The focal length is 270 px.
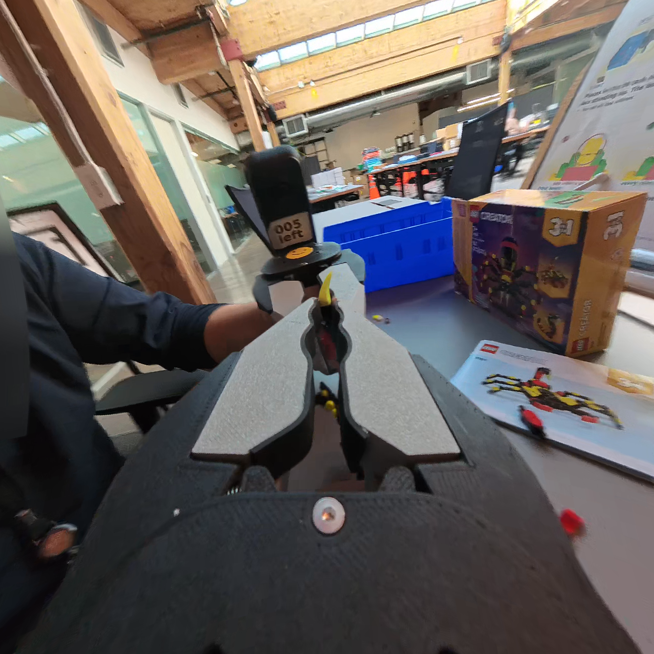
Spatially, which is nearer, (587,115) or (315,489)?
(315,489)

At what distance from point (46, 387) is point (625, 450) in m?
0.533

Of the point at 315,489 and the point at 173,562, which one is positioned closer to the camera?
the point at 173,562

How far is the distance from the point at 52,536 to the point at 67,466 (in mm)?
67

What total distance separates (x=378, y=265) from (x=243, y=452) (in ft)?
1.489

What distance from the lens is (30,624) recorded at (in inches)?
10.07

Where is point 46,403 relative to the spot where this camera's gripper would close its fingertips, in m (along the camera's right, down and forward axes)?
(-0.313, 0.099, 0.153)

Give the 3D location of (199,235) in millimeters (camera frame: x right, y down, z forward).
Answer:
(-2091, -1504, 4511)

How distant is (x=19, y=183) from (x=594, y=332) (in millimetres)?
4080

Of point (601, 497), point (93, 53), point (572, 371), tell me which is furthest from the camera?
point (93, 53)

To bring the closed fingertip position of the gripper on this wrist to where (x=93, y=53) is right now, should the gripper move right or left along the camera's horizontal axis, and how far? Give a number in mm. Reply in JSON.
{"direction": "left", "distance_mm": 733}

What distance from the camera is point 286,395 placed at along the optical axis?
0.259 feet

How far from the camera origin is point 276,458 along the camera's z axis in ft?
0.221

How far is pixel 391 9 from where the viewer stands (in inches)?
152.67

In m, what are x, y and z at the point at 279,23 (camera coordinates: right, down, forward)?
(-0.681, -4.382, 3.960)

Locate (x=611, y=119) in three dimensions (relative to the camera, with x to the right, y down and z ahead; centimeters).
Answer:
(29.3, -21.3, 28.2)

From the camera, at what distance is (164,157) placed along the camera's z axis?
13.067ft

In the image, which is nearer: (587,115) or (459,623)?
(459,623)

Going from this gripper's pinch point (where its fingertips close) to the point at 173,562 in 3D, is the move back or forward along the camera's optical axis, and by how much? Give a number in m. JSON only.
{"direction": "back", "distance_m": 0.109}

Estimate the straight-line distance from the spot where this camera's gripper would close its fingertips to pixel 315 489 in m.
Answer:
0.155

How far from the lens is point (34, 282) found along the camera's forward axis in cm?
31.8

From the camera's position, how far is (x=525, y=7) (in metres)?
4.904

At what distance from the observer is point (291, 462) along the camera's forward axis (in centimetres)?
7.3

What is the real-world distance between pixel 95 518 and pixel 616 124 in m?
0.472

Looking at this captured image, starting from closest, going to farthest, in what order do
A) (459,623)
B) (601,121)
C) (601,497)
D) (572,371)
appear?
(459,623) → (601,497) → (572,371) → (601,121)

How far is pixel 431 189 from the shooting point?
461.2 cm

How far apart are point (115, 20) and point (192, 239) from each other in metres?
2.613
